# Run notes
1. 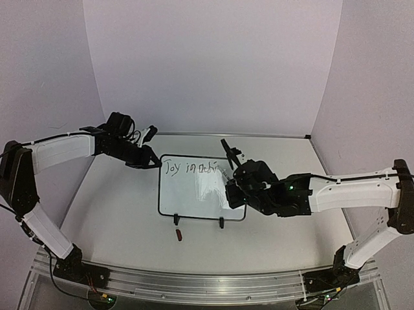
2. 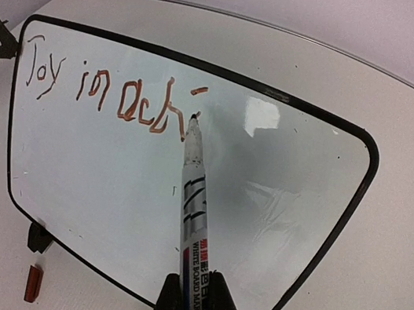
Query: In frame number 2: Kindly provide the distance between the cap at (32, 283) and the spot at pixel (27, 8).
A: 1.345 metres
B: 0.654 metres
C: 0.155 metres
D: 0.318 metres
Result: B
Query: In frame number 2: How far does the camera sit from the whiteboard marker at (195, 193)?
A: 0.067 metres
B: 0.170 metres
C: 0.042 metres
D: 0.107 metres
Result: D
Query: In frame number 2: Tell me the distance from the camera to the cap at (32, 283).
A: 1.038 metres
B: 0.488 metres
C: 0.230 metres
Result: C
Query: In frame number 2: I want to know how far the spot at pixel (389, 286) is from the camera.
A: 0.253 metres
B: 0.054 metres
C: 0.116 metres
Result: A
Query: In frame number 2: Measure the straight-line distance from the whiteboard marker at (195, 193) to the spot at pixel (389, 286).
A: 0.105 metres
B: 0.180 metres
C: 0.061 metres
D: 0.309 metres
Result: D
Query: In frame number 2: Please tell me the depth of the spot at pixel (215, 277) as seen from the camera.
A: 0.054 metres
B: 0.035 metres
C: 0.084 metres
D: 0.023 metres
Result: C
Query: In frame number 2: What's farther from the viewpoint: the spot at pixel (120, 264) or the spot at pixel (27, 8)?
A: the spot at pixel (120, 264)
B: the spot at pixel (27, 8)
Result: B
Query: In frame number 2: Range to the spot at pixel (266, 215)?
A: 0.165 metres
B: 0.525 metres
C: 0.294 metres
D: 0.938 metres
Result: A
